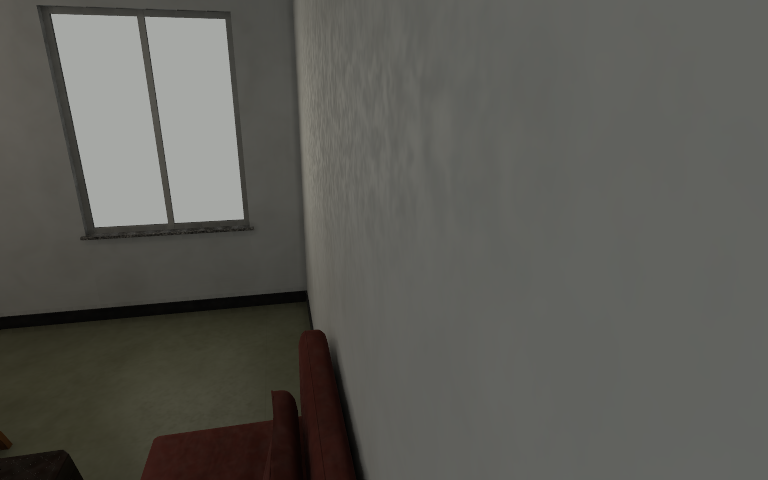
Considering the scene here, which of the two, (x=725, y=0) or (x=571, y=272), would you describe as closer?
(x=725, y=0)

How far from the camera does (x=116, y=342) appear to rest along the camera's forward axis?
3.23 m

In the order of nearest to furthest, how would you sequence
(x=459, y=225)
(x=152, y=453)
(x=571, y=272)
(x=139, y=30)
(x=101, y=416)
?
1. (x=571, y=272)
2. (x=459, y=225)
3. (x=152, y=453)
4. (x=101, y=416)
5. (x=139, y=30)

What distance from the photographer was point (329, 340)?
203.3cm

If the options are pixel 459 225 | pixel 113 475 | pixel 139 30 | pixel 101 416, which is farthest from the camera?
pixel 139 30

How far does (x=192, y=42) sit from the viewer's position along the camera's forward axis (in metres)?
3.12

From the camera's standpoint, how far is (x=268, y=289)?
3729mm

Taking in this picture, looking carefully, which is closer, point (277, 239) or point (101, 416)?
point (101, 416)

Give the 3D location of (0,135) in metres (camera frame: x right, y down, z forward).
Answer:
(-2.411, -0.657, 2.995)

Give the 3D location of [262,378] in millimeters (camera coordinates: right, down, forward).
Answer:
(-731, 834, 2868)

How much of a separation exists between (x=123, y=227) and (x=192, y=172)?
627 millimetres

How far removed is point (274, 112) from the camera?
3306mm

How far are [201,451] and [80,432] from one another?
1.04 meters

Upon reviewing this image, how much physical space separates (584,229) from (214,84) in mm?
3387

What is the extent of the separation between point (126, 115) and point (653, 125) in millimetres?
3573

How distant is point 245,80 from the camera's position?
125.93 inches

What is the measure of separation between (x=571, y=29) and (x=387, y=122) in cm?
47.2

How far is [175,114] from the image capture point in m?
3.24

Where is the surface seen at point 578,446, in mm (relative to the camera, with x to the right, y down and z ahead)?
(119, 127, 292)

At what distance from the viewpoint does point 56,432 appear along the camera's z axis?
2.43 metres

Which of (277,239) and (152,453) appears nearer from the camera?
(152,453)

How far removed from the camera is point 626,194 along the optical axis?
23.8 centimetres

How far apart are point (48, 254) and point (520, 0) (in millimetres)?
3829
